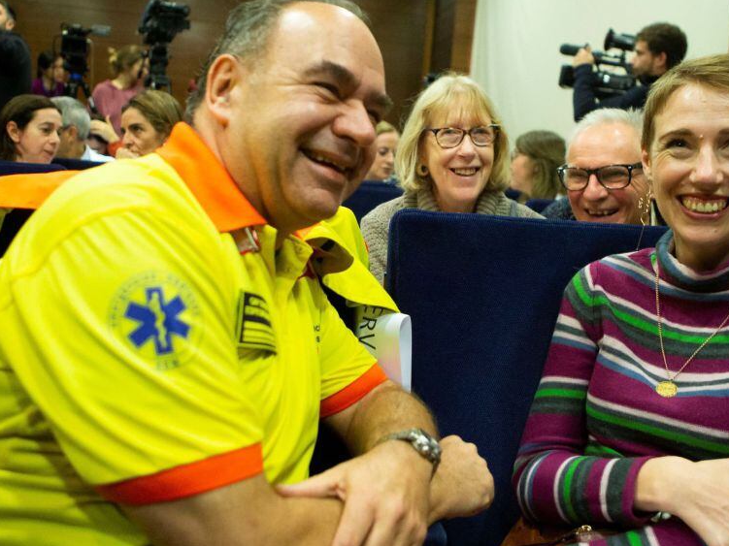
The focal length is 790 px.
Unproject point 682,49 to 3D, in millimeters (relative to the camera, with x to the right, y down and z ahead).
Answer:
(1550, -1087, 3821)

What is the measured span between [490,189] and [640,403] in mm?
1369

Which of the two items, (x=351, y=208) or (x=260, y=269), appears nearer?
(x=260, y=269)

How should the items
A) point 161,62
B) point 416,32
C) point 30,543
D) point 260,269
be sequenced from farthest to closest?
point 416,32 > point 161,62 > point 260,269 > point 30,543

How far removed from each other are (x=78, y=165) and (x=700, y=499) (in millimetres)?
2414

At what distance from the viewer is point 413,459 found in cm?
95

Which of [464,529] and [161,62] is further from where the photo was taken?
[161,62]

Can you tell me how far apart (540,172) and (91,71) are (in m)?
6.69

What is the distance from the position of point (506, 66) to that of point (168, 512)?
7.46 meters

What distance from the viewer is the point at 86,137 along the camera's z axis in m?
4.55

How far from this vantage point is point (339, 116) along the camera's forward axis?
100 centimetres

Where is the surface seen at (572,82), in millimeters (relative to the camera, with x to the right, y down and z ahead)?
(1197, -1096, 4536)

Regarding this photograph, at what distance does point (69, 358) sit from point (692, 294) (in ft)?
3.02

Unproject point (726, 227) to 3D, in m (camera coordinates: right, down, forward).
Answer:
(0.56, -0.07, 1.21)

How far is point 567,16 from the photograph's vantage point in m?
6.59

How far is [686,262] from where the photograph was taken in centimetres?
126

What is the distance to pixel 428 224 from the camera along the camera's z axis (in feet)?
4.60

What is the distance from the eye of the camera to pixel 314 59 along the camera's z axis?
981 millimetres

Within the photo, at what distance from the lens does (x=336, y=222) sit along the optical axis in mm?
1431

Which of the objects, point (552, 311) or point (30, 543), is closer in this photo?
point (30, 543)

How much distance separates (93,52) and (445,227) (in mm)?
8612

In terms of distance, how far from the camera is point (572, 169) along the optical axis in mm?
2137

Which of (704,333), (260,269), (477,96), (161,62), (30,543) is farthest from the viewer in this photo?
(161,62)
